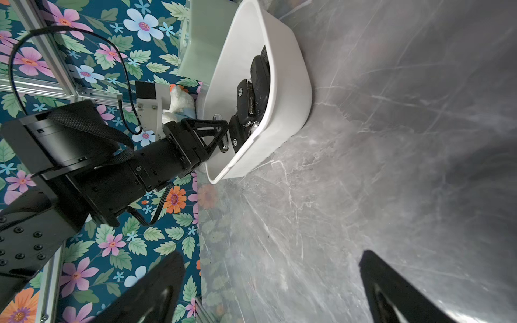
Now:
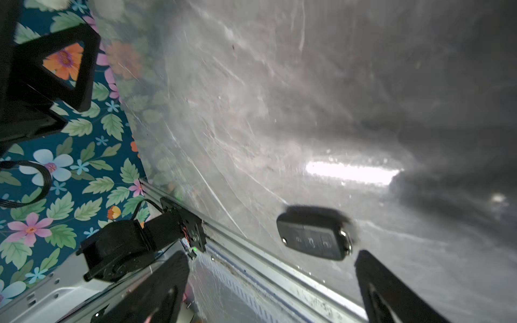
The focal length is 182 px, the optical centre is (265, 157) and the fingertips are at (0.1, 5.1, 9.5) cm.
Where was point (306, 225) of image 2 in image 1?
out of view
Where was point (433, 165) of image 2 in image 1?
out of view
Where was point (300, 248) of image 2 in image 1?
out of view
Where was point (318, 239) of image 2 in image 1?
out of view
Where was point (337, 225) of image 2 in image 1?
out of view
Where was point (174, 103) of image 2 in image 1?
[232, 249]
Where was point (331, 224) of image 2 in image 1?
out of view
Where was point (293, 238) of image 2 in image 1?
out of view
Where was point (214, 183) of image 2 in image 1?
out of view
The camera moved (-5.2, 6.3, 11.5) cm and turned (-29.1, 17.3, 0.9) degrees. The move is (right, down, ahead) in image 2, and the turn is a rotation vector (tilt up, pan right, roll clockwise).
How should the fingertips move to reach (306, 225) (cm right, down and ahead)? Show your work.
In image 1: out of view, so can't triangulate
Depth ≈ 15.3 cm
Right of the camera ≈ 3.4 cm
Down from the camera ≈ 5.4 cm
From the fingertips = (right, down, depth) - fingertips = (3.4, 5.4, 15.3) - (0.1, 5.1, 9.5) = (3.3, 0.3, 5.8) cm
Is that point where the fingertips would close? no
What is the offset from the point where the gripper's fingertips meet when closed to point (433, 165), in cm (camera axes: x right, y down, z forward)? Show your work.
In image 1: out of view, so can't triangulate
Depth ≈ 9.9 cm
Right of the camera = (x - centre x) · depth / focal length = (433 - 265) · 9.9 / 182 = 9.1 cm
Down from the camera = (y - centre y) · depth / focal length = (165 - 157) · 9.9 / 182 = 0.4 cm
From the fingertips = (right, down, depth) - fingertips = (9.1, 0.4, 9.9) - (0.1, 5.1, 9.5) = (9.0, -4.7, 0.4) cm
Is that point where the fingertips would close? no
